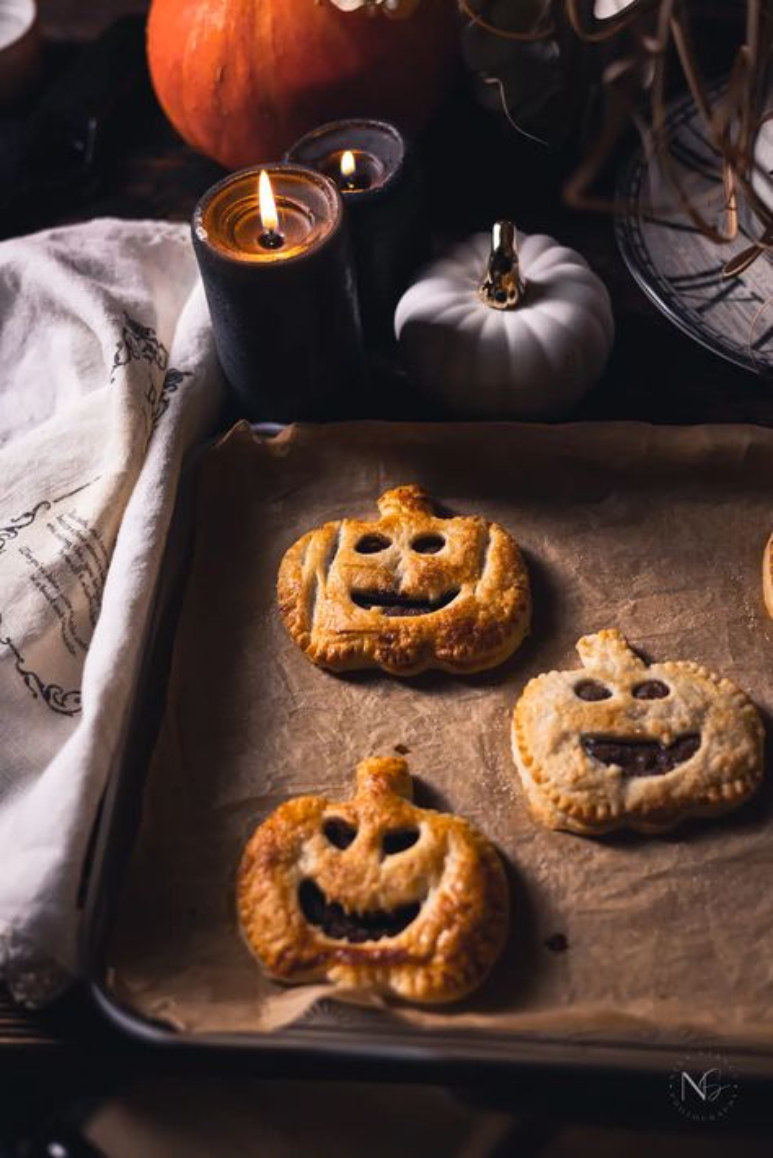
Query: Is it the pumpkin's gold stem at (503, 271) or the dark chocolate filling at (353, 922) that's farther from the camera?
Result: pumpkin's gold stem
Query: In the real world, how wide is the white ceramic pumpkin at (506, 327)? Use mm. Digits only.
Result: 95
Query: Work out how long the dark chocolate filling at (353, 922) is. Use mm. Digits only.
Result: 40
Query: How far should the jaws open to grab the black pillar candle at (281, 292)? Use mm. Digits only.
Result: 61
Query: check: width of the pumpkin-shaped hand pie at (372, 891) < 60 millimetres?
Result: no
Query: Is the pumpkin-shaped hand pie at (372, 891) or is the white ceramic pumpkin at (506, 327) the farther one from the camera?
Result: white ceramic pumpkin
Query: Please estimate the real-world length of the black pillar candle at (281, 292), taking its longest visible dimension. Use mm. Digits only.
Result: 106
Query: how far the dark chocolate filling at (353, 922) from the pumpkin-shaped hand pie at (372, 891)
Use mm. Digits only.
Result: 14
